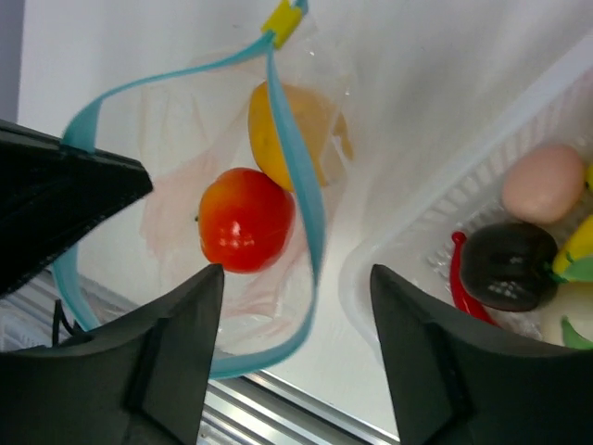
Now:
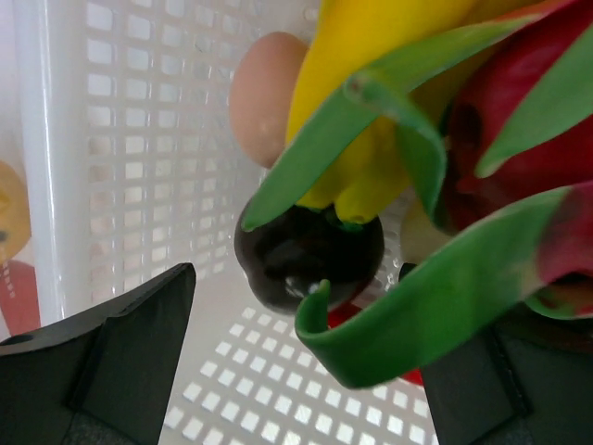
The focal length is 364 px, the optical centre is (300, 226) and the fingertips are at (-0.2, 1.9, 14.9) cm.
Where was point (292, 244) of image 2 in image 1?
[521, 268]
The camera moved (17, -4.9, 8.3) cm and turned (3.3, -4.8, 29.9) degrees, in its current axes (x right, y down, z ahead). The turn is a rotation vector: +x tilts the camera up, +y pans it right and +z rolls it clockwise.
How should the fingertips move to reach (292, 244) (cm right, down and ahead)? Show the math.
Match in image 1: (521, 268)
Lens distortion: small
Corrected for the turn = (521, 268) rotated by (-3.3, 4.8, -29.9) degrees = (560, 161)
Disparity in x = 560 - 292 = 268 px
Pixels from centre = 560 - 300 = 260 px
Depth = (focal length · move right - pixels from centre · move ahead) / disparity = (364 · 17 - 260 · 8.3) / 268 = (6188 - 2158) / 268 = 4030 / 268 = 15.0 cm
Right of the camera = (x - centre x) · depth / focal length = (292 - 300) · 15.0 / 364 = -0.3 cm
Down from the camera = (y - centre y) · depth / focal length = (244 - 226) · 15.0 / 364 = 0.7 cm
Offset = (right, down, depth) - fingertips = (-0.3, 0.7, 15.0) - (-0.2, 1.9, 14.9) = (-0.1, -1.2, 0.1) cm
If I closed now, would that point be between the fingertips? maybe
